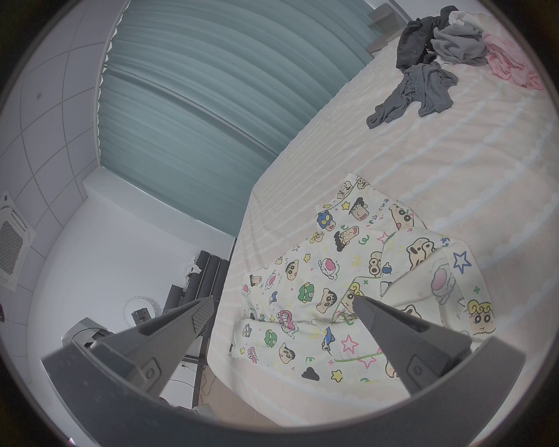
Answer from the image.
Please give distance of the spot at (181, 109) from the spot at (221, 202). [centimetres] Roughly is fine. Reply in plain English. A string stretched from the spot at (181, 109) to the spot at (221, 202) would measure 127 centimetres.
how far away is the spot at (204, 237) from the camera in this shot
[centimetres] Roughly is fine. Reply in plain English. The spot at (204, 237) appears at a camera distance of 229 centimetres.
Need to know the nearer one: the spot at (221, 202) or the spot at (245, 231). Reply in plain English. Weighing the spot at (221, 202) against the spot at (245, 231) for camera distance, the nearer is the spot at (245, 231).
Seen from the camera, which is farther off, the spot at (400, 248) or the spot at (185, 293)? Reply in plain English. Of the spot at (400, 248) and the spot at (185, 293), the camera is farther from the spot at (185, 293).
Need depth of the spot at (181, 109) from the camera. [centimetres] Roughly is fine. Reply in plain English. Seen from the camera, the spot at (181, 109) lies at a depth of 110 centimetres.
